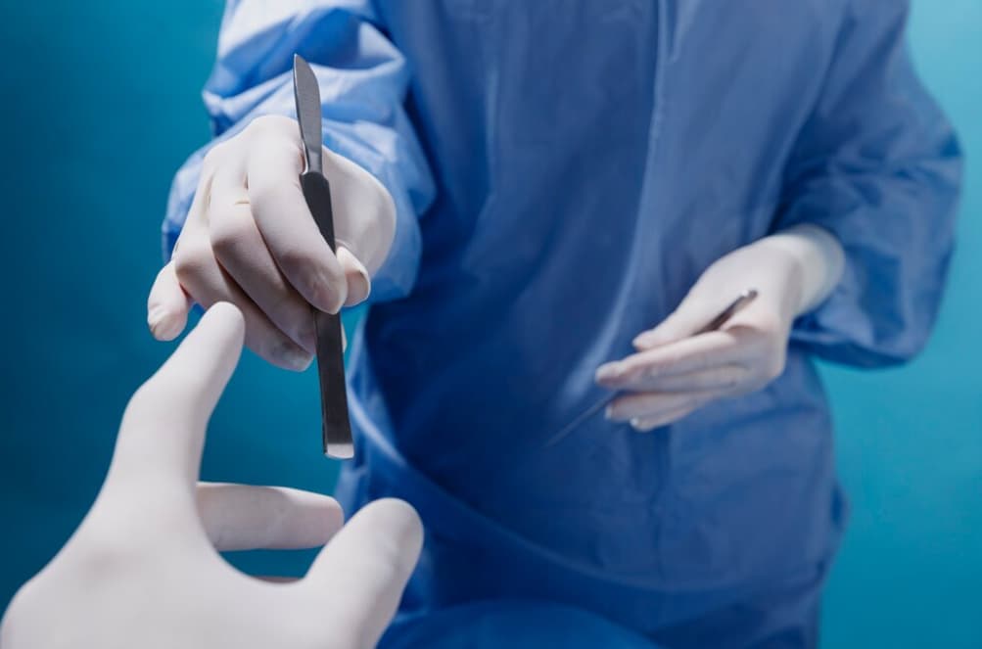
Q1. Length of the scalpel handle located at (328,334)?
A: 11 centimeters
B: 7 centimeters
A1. A: 11 centimeters

